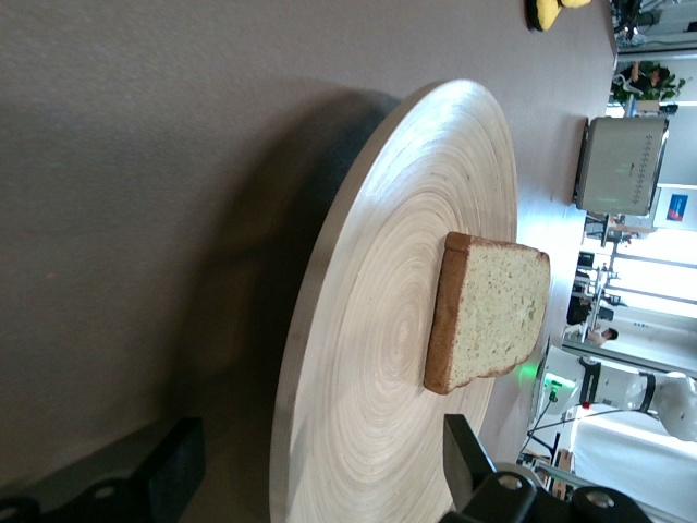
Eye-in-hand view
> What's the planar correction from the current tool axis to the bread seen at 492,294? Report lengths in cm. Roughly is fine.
right by 12, up by 3
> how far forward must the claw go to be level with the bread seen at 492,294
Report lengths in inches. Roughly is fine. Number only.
6
